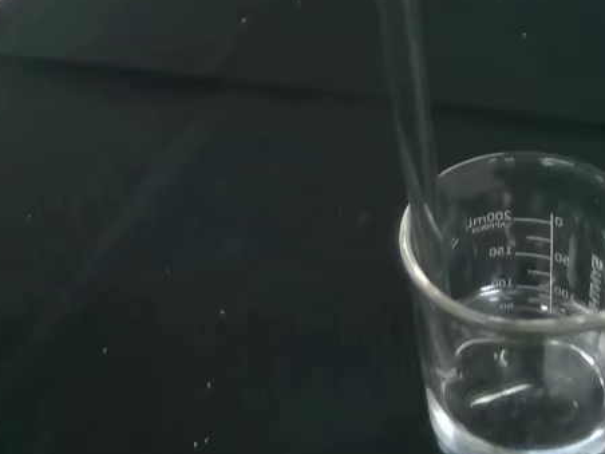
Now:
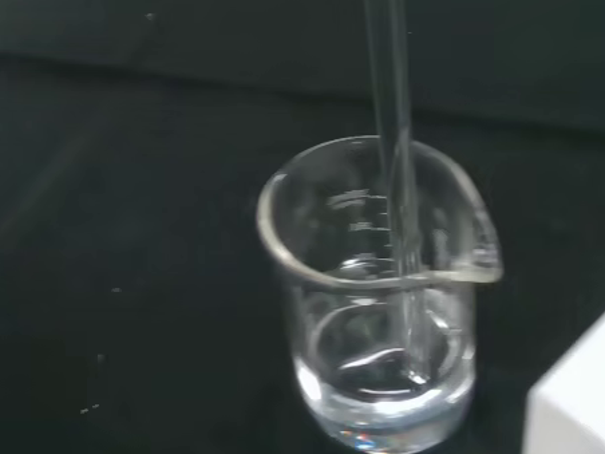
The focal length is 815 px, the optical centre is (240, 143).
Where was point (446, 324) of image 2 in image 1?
[595, 361]
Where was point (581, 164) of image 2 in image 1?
out of view
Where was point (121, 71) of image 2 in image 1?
[215, 79]
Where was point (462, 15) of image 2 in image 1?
[581, 18]
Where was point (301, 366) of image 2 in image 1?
[436, 403]
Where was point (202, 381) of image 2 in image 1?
[319, 411]
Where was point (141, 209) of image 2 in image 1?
[243, 224]
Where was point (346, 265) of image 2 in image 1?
[480, 293]
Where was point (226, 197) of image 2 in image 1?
[333, 212]
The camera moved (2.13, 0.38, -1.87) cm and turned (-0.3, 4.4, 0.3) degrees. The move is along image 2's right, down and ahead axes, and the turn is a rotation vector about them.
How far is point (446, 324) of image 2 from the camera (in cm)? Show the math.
In image 1: (595, 361)
Lens distortion: small
With the camera's turn undone = (595, 361) rotated by (0.3, -4.4, -0.3) degrees = (523, 348)
Shift in x = 523 - 446 = 77 px
Pixels from centre = 523 - 240 = 283 px
Depth = (focal length * move right - pixels from centre * move ahead) / shift = (815 * 2.13 - 283 * (-1.87)) / 77 = (1735.95 - (-529.21)) / 77 = 2265.16 / 77 = 29.4 cm
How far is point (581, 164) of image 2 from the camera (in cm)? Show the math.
In image 1: out of view, so can't triangulate
Estimated depth ≈ 39.1 cm
